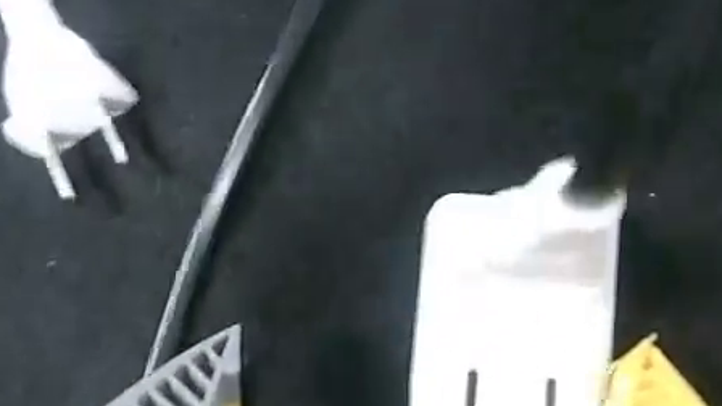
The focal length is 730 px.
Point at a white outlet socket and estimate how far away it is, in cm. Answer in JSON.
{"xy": [505, 374], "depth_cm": 11.7}
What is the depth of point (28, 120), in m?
0.140
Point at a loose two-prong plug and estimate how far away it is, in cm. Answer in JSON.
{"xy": [53, 82], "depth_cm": 14.1}
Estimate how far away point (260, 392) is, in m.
0.140
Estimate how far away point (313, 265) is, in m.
0.142
